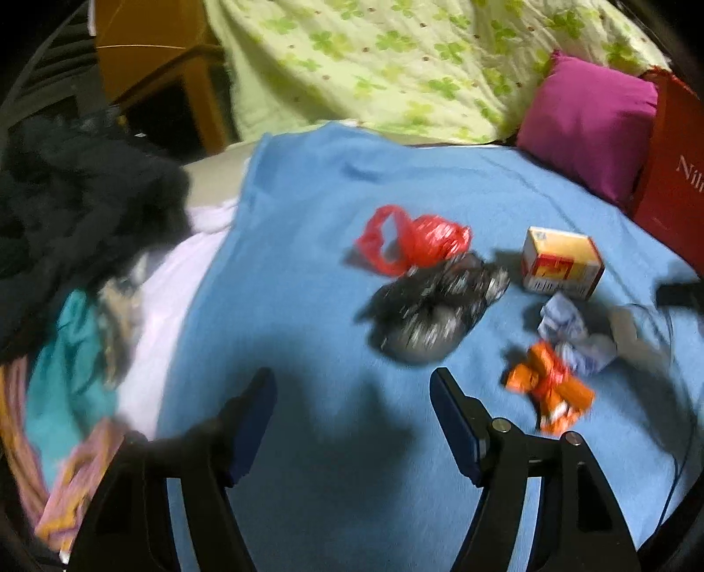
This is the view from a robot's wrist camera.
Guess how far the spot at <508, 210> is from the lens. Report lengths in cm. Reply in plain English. Around 31.8 centimeters.
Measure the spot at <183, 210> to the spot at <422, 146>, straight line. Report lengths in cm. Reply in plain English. My estimate is 56.9 centimeters.
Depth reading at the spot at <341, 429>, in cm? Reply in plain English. Depth: 17.6 centimeters.
